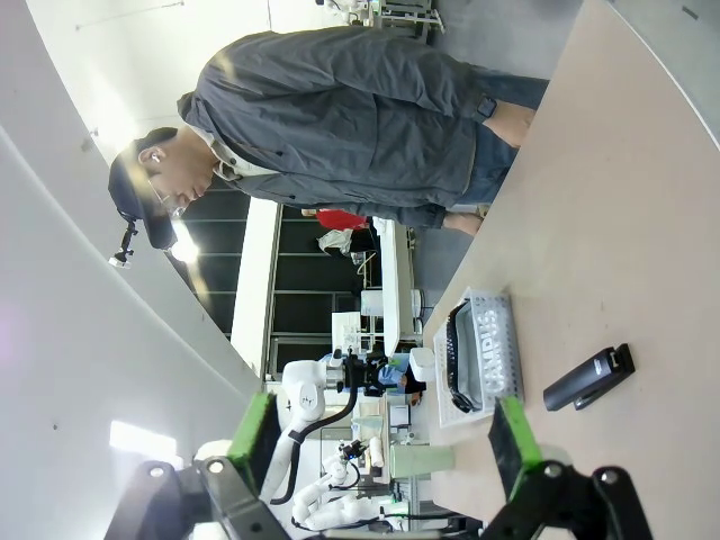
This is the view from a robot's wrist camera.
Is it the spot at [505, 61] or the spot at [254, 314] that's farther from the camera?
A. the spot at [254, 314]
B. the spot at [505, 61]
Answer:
A
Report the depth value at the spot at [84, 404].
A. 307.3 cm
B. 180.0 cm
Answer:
B
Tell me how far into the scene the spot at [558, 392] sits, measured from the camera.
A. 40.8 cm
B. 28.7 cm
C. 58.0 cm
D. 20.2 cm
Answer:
A
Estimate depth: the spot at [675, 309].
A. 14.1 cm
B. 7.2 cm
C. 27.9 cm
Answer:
C
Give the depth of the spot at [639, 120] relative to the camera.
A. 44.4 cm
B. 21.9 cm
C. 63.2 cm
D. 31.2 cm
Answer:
D
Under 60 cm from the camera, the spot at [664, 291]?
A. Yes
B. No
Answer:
A
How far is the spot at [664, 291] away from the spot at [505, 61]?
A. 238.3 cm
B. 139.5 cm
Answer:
A
